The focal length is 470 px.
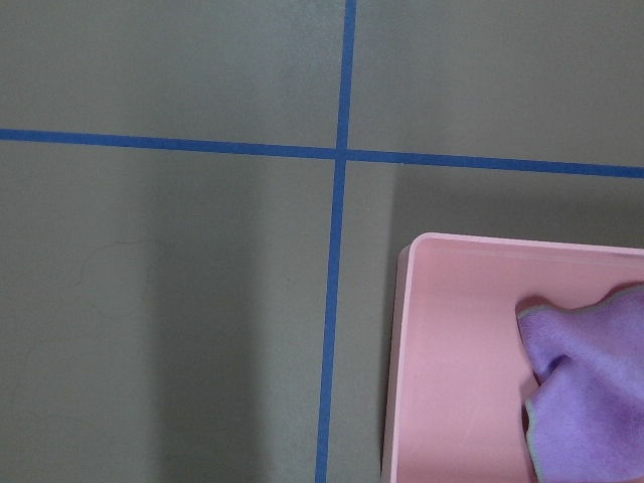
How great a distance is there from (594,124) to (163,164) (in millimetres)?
396

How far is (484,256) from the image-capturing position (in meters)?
0.421

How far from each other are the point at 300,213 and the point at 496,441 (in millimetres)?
272

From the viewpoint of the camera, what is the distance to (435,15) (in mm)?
427

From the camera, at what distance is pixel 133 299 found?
425 millimetres

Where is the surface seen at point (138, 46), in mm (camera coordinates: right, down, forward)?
(-170, -178, 427)

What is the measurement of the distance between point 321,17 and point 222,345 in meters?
0.314

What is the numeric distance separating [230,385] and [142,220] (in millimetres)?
171

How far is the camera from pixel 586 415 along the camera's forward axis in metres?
0.402

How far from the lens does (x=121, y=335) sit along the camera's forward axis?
16.70 inches

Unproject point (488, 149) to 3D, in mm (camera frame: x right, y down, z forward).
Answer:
(151, -83, 426)

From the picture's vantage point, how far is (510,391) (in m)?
0.421

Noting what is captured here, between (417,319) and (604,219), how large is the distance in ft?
0.637

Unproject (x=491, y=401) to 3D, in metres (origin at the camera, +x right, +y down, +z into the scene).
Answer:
(0.152, 0.147, 0.421)

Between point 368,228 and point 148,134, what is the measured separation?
8.65 inches

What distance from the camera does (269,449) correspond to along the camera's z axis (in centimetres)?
42.2

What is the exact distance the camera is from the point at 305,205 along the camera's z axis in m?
0.425

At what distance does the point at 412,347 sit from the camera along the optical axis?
16.58 inches
